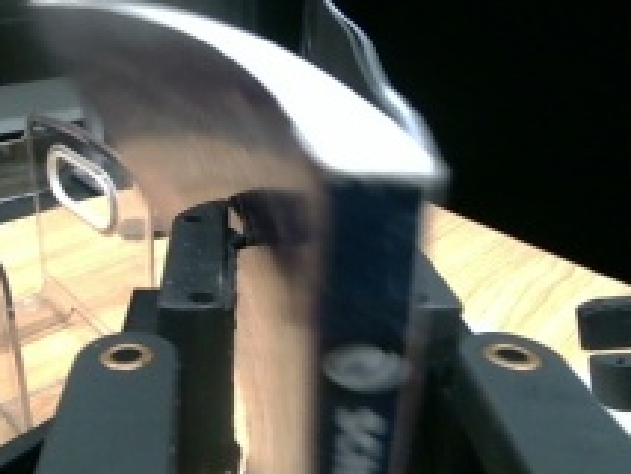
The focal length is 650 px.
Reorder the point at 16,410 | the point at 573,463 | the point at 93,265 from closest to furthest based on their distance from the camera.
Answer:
1. the point at 573,463
2. the point at 16,410
3. the point at 93,265

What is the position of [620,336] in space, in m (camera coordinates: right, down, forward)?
(0.137, 0.045, 0.318)

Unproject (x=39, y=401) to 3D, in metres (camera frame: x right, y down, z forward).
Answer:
(-0.163, 0.098, 0.362)

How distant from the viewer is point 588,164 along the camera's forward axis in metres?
1.369

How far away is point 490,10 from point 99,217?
1262mm

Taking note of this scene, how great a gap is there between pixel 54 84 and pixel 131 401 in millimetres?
2118

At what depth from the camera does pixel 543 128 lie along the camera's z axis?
1413 millimetres

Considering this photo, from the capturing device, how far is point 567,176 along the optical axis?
1.410 meters

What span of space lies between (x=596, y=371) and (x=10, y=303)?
25.7cm

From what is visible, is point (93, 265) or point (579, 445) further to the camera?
point (93, 265)

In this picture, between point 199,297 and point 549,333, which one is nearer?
point 199,297

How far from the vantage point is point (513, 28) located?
1402 mm

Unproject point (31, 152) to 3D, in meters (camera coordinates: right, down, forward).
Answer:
(-0.184, -0.055, 0.394)

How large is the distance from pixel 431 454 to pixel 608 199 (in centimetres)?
139.7

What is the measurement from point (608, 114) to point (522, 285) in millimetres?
904

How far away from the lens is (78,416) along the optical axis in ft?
0.192

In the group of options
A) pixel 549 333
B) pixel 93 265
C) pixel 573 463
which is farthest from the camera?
pixel 549 333

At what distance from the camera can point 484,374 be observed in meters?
0.073

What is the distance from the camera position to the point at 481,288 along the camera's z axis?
53.2cm

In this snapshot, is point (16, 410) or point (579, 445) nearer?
point (579, 445)

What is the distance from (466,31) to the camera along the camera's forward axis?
1481mm

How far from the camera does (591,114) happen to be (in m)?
1.337
